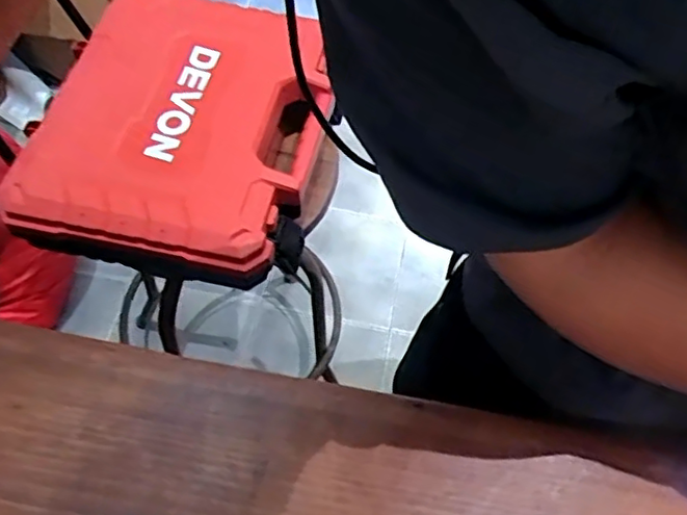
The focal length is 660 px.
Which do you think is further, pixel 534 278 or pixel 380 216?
pixel 380 216

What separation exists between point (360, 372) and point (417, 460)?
1.088 m

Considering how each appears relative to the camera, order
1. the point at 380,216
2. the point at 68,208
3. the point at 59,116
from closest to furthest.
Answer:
1. the point at 68,208
2. the point at 59,116
3. the point at 380,216

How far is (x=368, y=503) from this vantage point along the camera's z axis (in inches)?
14.18

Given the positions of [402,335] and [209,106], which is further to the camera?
[402,335]

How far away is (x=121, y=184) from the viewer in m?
0.683

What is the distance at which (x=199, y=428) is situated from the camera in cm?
37.3

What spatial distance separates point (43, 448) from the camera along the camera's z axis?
36.4 cm

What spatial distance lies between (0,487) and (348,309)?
1158 millimetres

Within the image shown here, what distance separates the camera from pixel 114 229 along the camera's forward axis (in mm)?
689

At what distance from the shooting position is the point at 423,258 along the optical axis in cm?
166.4

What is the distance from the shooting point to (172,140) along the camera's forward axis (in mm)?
724

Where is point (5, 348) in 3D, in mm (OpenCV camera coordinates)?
(-194, 52, 388)

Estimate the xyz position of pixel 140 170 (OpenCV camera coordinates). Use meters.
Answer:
(-0.213, -0.092, 0.703)

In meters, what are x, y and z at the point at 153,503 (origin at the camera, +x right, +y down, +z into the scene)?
(-0.100, 0.130, 0.354)

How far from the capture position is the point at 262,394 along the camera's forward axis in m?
0.385

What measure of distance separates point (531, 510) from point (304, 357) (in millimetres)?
1187

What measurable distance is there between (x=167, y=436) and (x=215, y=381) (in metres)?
0.040

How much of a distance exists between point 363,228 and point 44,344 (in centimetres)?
126.5

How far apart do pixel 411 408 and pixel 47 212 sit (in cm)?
47.5

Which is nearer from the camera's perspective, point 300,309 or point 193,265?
point 193,265

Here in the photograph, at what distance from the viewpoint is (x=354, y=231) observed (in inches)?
63.12

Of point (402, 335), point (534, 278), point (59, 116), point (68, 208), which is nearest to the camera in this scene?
point (534, 278)
